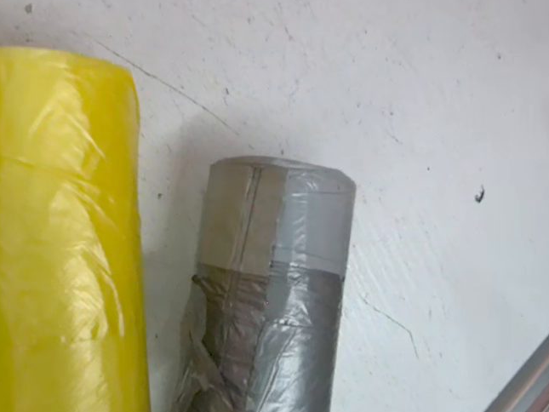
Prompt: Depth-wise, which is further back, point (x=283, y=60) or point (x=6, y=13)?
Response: point (x=283, y=60)

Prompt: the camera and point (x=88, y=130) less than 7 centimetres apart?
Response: no

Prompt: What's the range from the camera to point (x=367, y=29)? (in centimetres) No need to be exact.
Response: 23 centimetres

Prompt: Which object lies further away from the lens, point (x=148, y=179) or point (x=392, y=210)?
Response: point (x=392, y=210)

